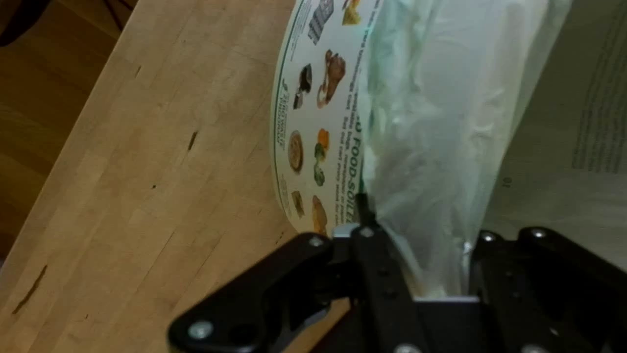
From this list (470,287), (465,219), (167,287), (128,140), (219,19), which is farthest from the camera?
(167,287)

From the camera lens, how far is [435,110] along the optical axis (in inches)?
4.69

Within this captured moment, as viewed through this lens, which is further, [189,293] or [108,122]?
[189,293]

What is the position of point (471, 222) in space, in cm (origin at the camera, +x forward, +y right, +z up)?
(11.5, 5.0, -1.4)

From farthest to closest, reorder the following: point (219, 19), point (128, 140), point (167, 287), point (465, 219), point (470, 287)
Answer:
point (167, 287)
point (128, 140)
point (219, 19)
point (465, 219)
point (470, 287)

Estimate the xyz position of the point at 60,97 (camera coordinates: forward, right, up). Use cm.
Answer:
(130.5, -93.0, 29.0)

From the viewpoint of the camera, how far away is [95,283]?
0.419 metres

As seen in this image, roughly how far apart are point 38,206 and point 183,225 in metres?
0.155

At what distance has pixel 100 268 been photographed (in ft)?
1.358

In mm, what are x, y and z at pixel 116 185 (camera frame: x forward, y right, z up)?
(385, -214, -8)

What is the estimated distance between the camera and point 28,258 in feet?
1.335

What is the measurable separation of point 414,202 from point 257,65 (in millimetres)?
272

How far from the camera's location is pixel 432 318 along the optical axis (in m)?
0.089

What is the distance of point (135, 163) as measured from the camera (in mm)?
379

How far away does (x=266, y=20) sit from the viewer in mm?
341

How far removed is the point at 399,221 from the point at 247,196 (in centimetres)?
28.3

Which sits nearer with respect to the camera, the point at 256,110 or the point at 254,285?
the point at 254,285

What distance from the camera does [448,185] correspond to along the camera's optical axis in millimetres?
118

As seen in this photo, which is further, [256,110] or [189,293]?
[189,293]

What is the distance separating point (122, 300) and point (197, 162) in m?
0.198

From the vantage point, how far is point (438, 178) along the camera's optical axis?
0.120 metres

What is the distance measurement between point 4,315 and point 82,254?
0.131m

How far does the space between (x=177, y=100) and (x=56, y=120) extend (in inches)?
50.27
